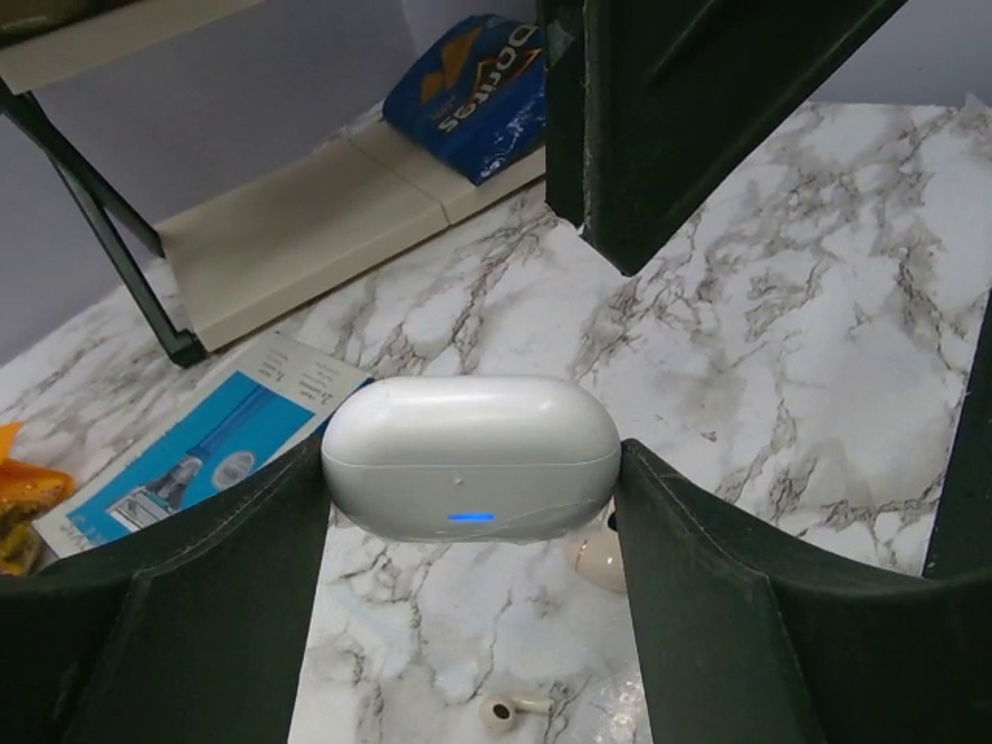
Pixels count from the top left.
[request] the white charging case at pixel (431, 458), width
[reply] 3.6 cm
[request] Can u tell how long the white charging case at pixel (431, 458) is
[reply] 6.3 cm
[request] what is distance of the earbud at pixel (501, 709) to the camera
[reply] 25.3 cm
